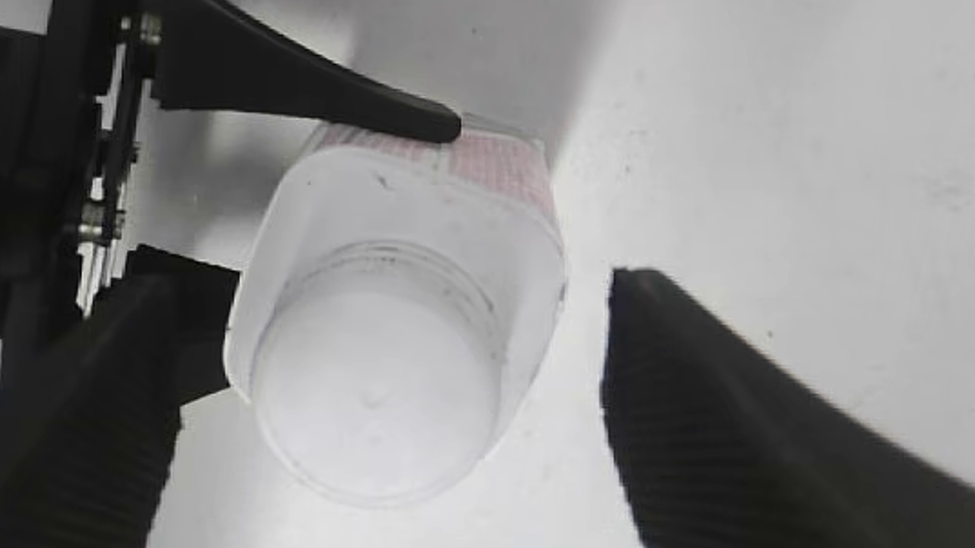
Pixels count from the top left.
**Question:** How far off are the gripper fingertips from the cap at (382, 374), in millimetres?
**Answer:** It measures 15 mm.

